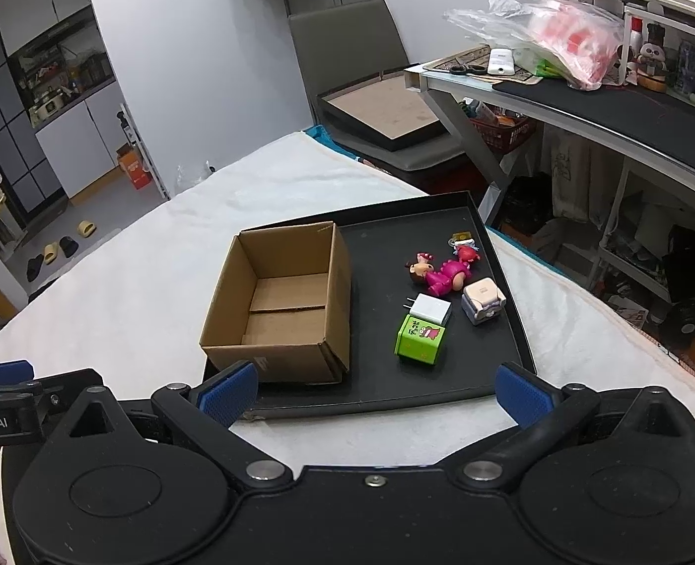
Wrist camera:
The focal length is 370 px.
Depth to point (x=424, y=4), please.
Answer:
88.5 centimeters
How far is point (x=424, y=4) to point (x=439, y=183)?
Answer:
60.7 centimeters
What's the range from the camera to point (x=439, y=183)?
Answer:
88.2 centimeters
